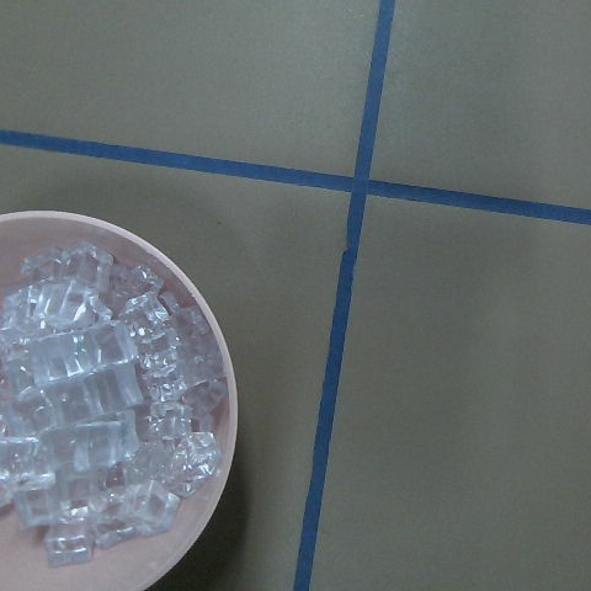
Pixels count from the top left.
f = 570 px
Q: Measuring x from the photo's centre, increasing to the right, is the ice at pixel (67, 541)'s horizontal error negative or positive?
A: negative
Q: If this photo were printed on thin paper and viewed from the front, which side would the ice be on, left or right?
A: left
